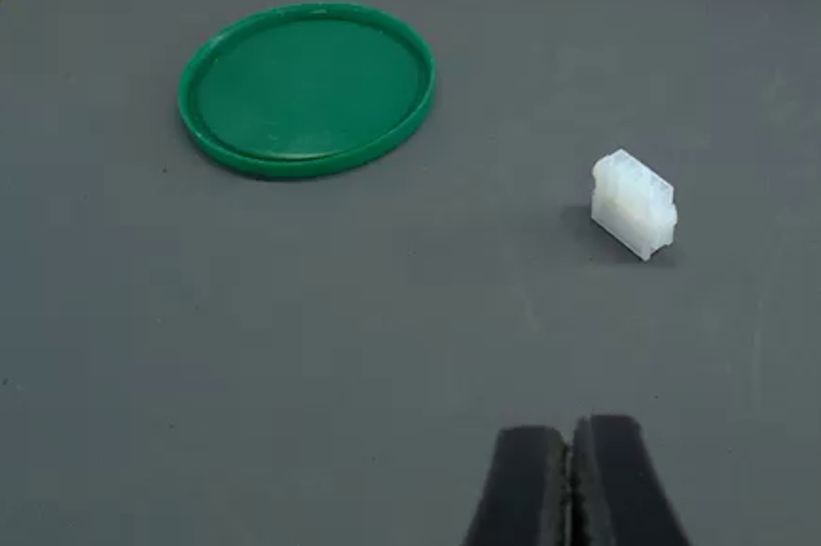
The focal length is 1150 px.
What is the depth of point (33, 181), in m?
0.379
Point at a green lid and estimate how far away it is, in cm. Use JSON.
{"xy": [306, 90], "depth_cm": 40.3}
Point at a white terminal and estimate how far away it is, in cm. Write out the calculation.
Position in the image: (632, 205)
Endpoints: (591, 170), (674, 236)
Size in the image = sqrt((674 - 591)^2 + (236 - 170)^2) = 106 px
Real size: about 3.3 cm
Depth = focal length * real size / size in the image = 1150 * 3.3 / 106 = 35.8 cm
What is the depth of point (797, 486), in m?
0.296
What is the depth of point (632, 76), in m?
0.411
